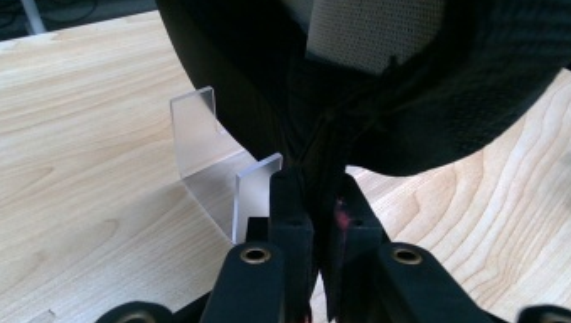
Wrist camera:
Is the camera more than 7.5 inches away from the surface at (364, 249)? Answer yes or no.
no
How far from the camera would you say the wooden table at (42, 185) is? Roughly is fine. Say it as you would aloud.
nine inches
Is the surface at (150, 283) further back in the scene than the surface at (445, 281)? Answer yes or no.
yes
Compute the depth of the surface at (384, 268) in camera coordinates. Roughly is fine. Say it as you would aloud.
three inches
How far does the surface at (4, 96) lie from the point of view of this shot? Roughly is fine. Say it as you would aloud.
eleven inches
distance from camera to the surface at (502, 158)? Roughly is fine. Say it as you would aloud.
twelve inches
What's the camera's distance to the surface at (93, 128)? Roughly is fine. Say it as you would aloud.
eleven inches
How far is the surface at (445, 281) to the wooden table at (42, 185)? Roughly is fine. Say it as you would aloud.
ten inches
